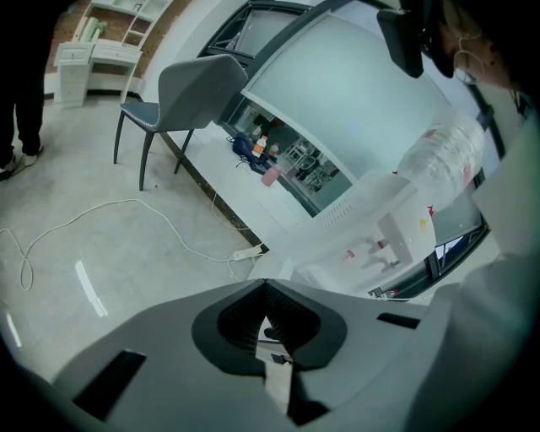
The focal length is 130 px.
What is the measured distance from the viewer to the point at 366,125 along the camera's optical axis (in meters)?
0.655

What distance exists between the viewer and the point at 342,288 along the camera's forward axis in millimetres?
430

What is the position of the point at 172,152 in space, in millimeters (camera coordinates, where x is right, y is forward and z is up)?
(-912, 981, 614)

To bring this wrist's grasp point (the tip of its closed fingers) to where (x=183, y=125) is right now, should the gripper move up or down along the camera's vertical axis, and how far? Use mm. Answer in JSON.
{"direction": "up", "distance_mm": 513}

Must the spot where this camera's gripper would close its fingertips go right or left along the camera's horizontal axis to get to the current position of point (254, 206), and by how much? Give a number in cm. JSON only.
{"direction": "left", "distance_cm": 9.4}

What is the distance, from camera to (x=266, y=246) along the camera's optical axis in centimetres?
88.4

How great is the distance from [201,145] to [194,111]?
400 mm

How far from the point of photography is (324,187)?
103.9 cm

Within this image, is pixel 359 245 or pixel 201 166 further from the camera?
pixel 201 166

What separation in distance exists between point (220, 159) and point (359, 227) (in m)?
0.857

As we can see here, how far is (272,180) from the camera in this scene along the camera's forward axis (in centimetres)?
77.8

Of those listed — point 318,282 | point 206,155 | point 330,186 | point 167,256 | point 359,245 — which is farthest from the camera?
point 330,186

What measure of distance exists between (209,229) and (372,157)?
124.7cm

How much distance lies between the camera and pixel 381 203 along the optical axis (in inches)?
10.72

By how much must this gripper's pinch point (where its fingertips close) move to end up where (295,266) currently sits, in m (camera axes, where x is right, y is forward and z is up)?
(0.090, 0.317, -0.123)

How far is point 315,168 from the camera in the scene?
3.318ft

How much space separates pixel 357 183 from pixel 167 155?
4.675 ft

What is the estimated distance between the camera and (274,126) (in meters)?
1.019

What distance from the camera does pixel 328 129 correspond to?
30.78 inches

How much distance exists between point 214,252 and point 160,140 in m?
1.289

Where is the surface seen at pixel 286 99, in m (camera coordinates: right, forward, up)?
(0.150, 0.808, 0.934)

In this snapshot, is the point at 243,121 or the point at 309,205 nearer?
the point at 309,205

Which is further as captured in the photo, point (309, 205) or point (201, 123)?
point (309, 205)

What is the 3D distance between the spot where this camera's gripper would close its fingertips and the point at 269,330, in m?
0.231

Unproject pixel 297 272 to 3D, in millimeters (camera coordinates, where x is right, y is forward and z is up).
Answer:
(106, 428, -203)

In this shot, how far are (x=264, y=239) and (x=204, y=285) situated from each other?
46.6 cm

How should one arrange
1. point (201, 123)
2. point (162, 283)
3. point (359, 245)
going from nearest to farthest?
point (359, 245), point (162, 283), point (201, 123)
